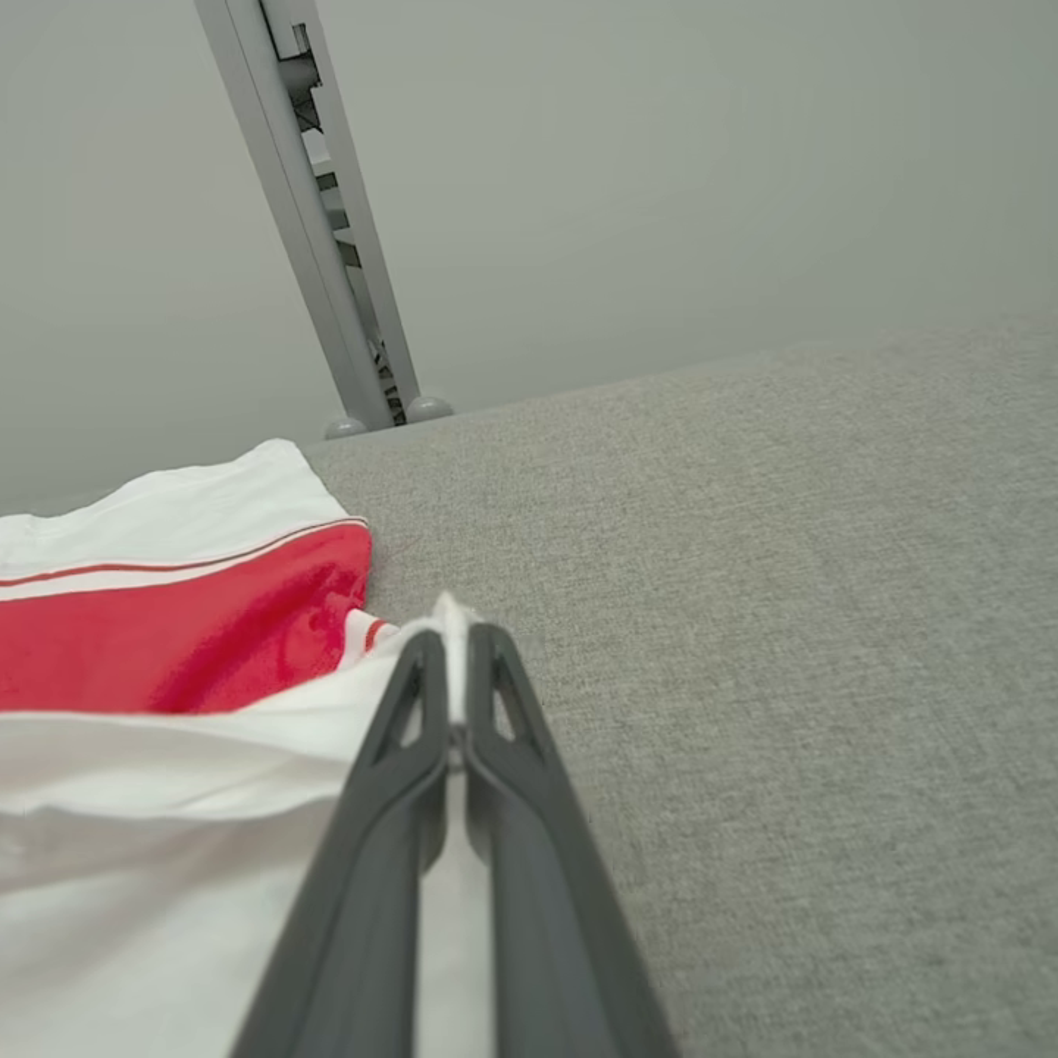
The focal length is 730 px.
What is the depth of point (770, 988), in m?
0.12
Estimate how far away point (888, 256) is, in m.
0.54
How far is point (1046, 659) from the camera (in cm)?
15.8
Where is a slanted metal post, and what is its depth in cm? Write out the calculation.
Pixel: (318, 222)
Edge pixels: (274, 222), (365, 192)
Span in pixels = sqrt((365 - 274)^2 + (222 - 192)^2) = 96 px
Real span: about 6.8 cm
Depth = focal length * real span / span in pixels = 730 * 6.8 / 96 = 51.7 cm
